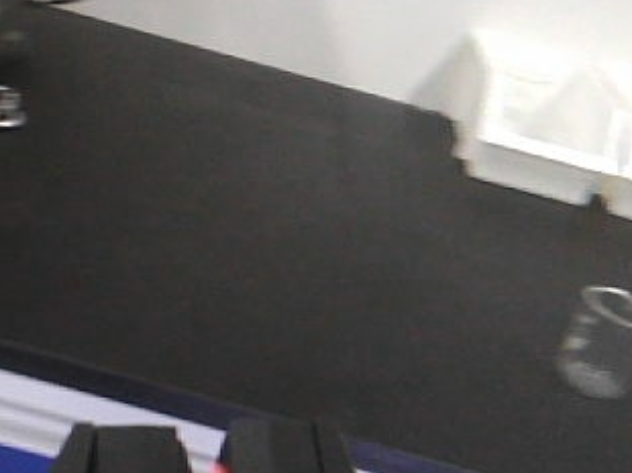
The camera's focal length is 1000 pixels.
[request] What's the depth to the spot at pixel [127, 439]? A rough figure will do. Reply in plain English.
[reply] The z-distance from the camera to the spot at pixel [127, 439] is 113 millimetres.
[request] Give me the depth of the spot at pixel [243, 353]. A rough figure will do. Reply in plain English.
[reply] Judging by eye, the spot at pixel [243, 353] is 728 millimetres from the camera.
[request] In this picture, how far from the camera is the spot at pixel [56, 39]? A rough figure will do. Reply in plain English.
[reply] The spot at pixel [56, 39] lies at roughly 1187 millimetres from the camera.
[request] What is the true 3D distance from the spot at pixel [508, 351] to the spot at pixel [127, 439]? A rough figure will do. Reply in plain English.
[reply] The estimated distance from the spot at pixel [127, 439] to the spot at pixel [508, 351] is 752 millimetres.
[request] dist the spot at pixel [512, 347] to the spot at pixel [107, 182]? A rough figure will do. Reply in plain English.
[reply] The distance separating the spot at pixel [512, 347] and the spot at pixel [107, 182] is roughly 379 millimetres.
[request] Estimate how far from the lens the spot at pixel [512, 347] is. A rough figure will do. Reply in plain English.
[reply] In camera coordinates, the spot at pixel [512, 347] has a depth of 847 millimetres.
